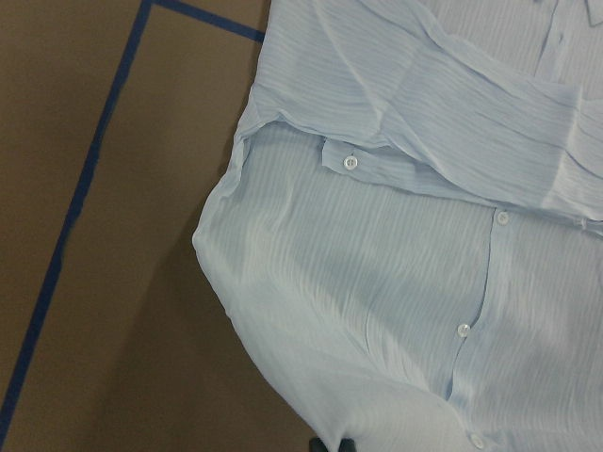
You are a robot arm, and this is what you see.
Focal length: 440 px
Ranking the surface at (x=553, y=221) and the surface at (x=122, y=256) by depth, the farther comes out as the surface at (x=553, y=221).
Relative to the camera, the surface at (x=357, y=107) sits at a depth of 42.7 cm.
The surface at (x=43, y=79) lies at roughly 38.3 cm from the camera.
